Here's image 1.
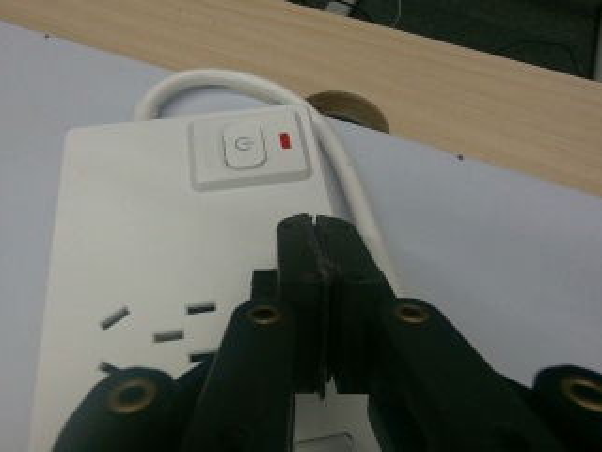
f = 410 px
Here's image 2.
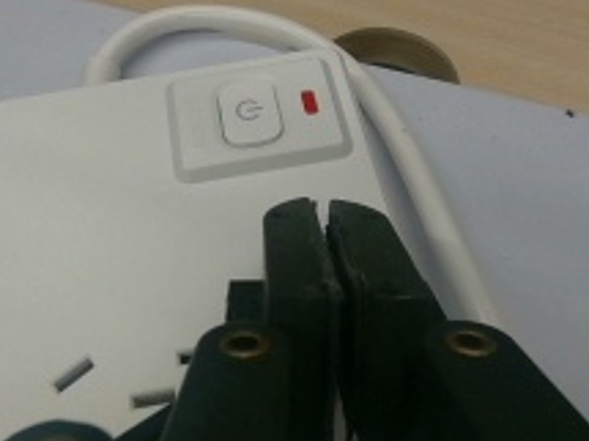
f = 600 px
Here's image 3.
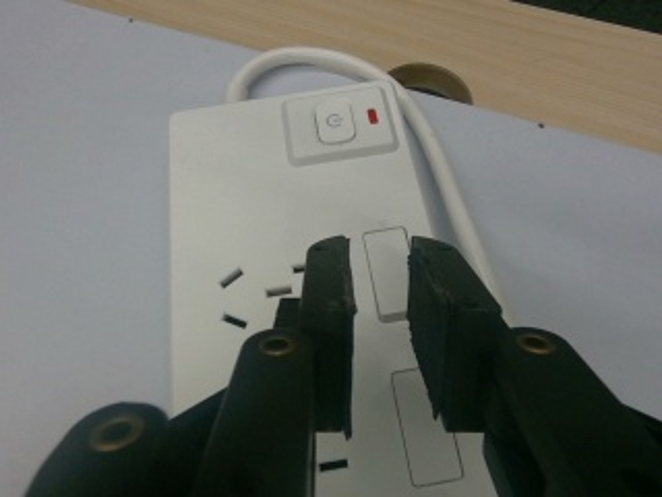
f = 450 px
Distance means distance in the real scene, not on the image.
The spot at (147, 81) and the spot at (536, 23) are 203mm apart.
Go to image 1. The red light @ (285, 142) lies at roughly 135mm from the camera.
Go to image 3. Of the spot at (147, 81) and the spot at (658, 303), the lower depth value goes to the spot at (658, 303).
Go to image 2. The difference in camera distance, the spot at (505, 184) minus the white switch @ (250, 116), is 22mm.
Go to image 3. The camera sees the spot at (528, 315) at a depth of 156mm.
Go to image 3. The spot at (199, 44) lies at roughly 214mm from the camera.
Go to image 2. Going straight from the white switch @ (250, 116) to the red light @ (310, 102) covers 14mm.
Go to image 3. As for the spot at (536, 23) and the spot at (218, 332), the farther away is the spot at (536, 23).
